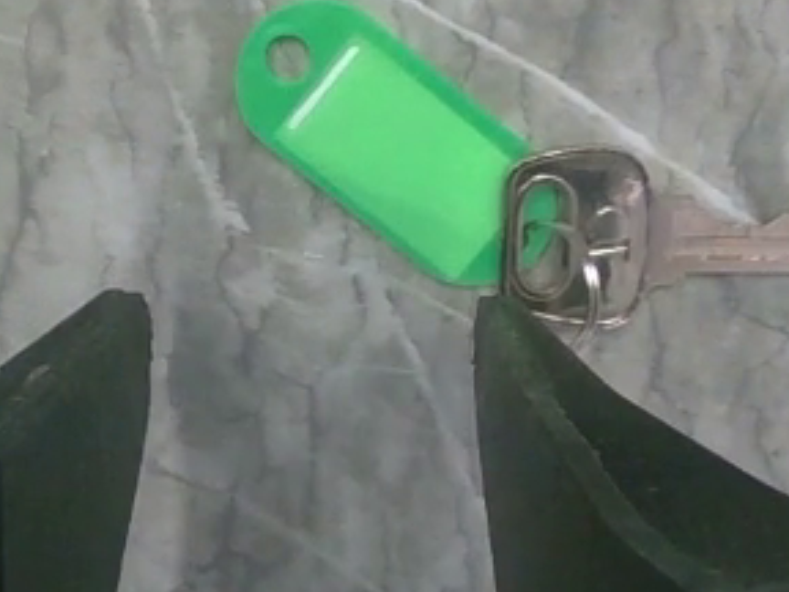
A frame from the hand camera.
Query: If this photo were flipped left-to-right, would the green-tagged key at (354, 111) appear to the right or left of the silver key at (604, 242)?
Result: right
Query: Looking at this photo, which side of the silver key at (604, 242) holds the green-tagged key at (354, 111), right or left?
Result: left
